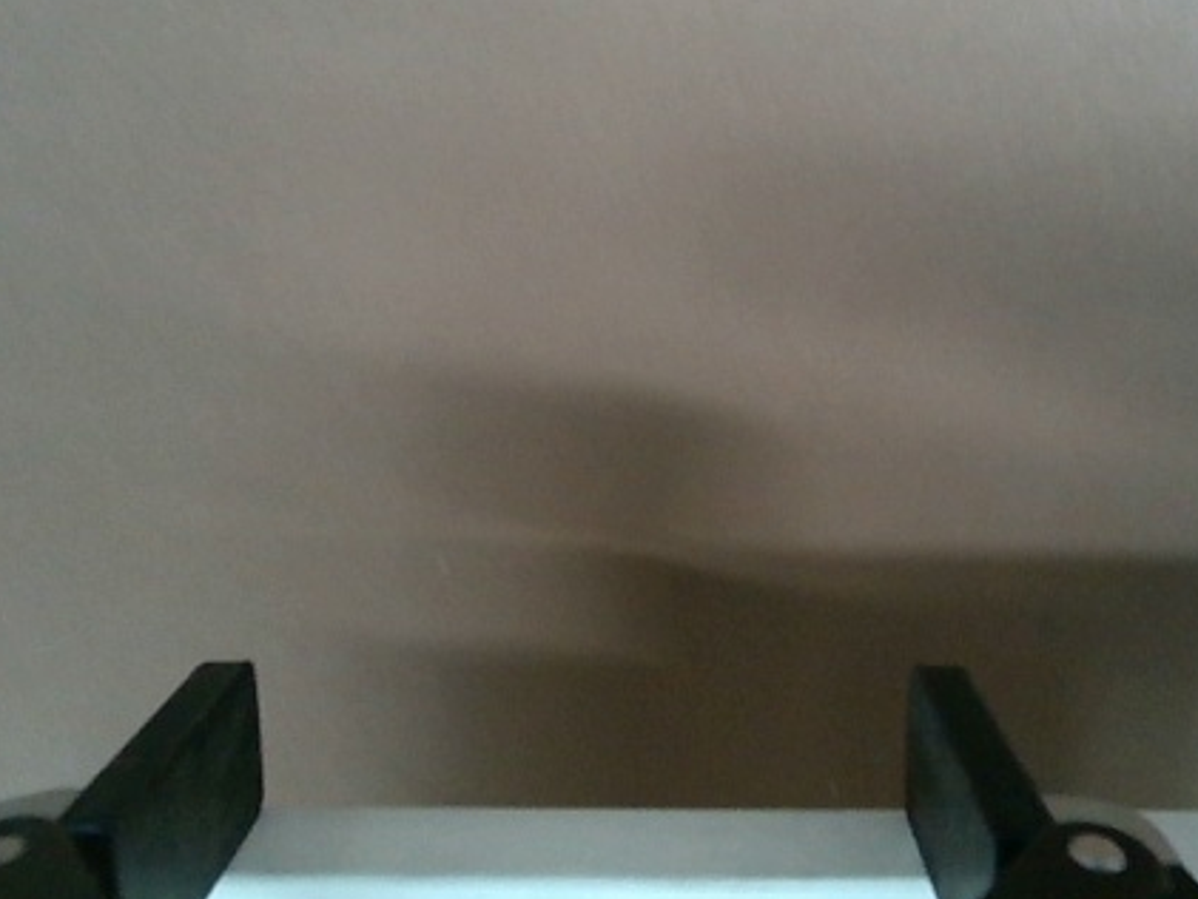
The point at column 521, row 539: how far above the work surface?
Its height is 0.0 cm.

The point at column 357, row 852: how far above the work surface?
It's 7.6 cm up.

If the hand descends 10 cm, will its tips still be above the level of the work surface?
no

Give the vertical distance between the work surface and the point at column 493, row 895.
It's 8.0 cm up.

